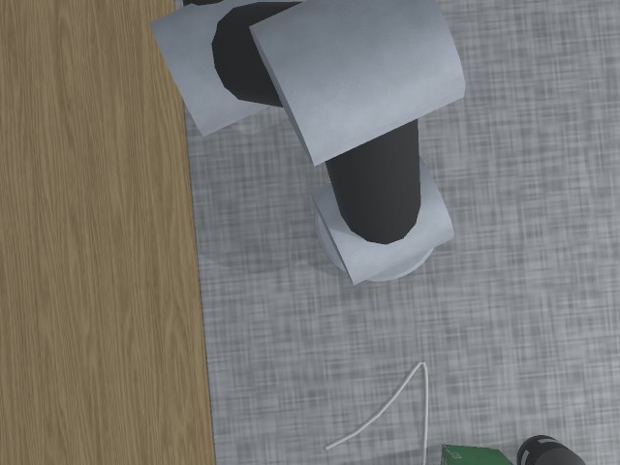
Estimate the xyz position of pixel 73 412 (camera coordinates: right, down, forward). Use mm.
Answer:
(-468, 356, 2170)

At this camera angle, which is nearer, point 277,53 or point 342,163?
point 277,53

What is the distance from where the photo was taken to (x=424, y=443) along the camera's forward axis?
4.019ft

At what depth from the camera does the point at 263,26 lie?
2.413 ft

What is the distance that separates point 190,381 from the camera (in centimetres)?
217.2

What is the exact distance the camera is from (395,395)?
1226 mm

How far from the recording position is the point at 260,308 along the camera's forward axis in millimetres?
1233

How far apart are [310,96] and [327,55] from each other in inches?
1.14

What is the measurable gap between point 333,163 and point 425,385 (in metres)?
0.426

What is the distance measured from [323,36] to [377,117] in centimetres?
6.6

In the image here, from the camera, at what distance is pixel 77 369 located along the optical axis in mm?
2172

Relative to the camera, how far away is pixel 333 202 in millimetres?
1101

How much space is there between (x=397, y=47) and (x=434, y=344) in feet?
1.908

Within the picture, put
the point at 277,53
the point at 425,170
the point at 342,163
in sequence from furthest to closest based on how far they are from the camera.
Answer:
the point at 425,170 → the point at 342,163 → the point at 277,53

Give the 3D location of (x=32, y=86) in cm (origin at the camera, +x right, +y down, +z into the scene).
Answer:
(-55.3, -29.0, 218.7)

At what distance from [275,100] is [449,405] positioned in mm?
533

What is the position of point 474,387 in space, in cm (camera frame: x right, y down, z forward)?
(18.6, 17.5, 123.1)

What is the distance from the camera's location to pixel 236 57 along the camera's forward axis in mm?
845

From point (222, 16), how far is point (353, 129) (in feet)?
0.699

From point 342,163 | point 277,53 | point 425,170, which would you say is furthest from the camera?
point 425,170

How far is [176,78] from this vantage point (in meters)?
0.885

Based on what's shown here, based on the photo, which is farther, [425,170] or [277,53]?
[425,170]

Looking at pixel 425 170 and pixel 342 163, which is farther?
pixel 425 170
